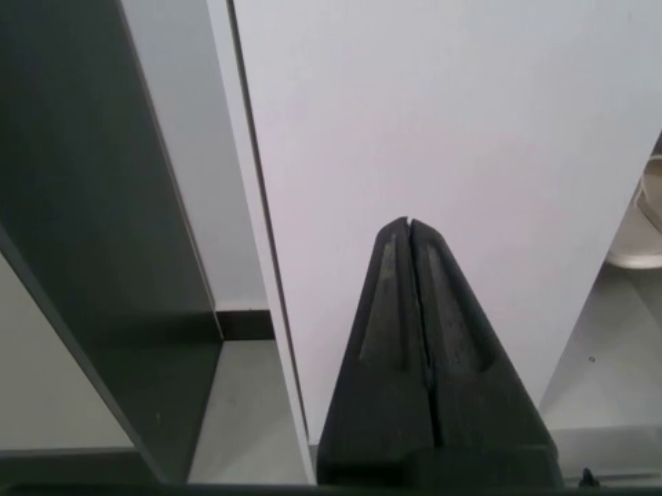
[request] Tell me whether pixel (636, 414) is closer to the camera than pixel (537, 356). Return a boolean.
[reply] False
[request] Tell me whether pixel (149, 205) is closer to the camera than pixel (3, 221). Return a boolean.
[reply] False
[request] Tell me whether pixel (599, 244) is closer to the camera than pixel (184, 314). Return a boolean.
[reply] True
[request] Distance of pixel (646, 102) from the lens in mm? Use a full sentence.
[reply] The estimated depth of pixel (646, 102) from the camera is 254 mm.
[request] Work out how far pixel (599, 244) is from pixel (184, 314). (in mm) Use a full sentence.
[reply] The real-world distance between pixel (599, 244) and pixel (184, 314) is approximately 524 mm.
